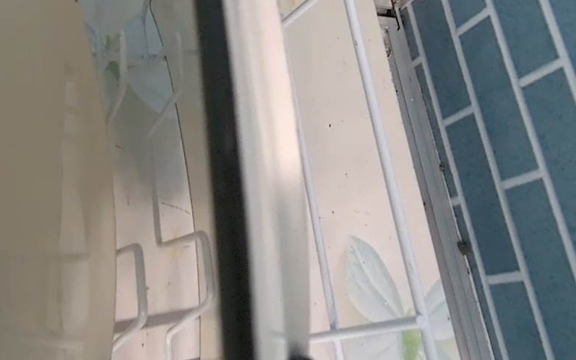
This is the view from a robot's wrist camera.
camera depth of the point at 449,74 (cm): 45.0
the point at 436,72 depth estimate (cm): 46.2
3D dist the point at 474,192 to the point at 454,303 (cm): 9.3
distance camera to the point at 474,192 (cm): 43.7
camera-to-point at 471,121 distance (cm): 43.2
